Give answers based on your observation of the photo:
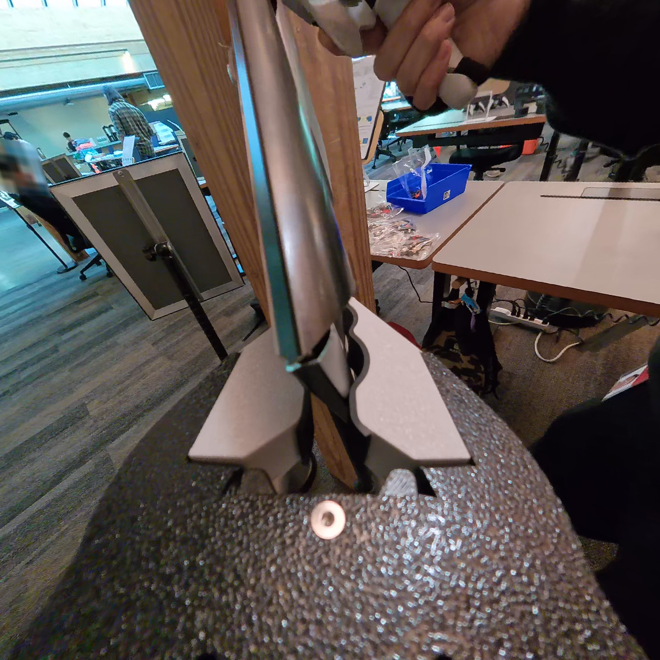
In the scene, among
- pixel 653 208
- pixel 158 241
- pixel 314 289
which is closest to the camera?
pixel 314 289

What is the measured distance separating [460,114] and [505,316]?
2.11 m

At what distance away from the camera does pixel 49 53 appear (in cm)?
406.1

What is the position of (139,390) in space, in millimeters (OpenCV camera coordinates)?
(-1212, 383, 1758)

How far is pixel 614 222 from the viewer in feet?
2.76

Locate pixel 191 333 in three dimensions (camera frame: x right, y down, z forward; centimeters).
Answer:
(-106.0, 3.0, 212.1)

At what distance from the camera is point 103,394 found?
179.5cm

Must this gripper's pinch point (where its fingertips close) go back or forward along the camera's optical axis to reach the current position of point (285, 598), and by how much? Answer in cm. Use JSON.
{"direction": "back", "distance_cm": 11.1}

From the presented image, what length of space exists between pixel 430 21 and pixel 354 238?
0.968ft

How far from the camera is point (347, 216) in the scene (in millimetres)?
443

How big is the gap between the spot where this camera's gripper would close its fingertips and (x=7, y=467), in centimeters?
232.4

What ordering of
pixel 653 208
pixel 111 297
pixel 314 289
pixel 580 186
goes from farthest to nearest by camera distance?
pixel 111 297 > pixel 580 186 > pixel 653 208 > pixel 314 289

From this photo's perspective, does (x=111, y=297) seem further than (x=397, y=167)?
Yes

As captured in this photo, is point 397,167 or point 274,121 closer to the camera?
point 274,121

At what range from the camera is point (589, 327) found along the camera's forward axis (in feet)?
4.83

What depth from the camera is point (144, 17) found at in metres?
0.30

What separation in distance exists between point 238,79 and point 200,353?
205.2 centimetres

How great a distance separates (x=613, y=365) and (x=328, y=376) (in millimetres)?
1802

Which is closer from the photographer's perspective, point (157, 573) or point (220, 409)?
point (157, 573)

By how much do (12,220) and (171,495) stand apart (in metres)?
7.23

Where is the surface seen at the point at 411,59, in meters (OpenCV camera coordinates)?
(0.058, -0.192, 0.197)

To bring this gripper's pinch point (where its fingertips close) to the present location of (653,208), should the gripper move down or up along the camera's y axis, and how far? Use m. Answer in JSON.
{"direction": "up", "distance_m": 0.364}

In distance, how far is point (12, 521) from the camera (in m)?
1.26

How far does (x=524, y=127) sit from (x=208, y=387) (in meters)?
2.85

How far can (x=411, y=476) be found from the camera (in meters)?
0.06

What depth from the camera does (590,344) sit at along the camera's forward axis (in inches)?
54.90

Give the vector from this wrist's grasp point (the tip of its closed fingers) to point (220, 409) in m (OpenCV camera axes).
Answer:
(-0.030, 0.036, -0.077)
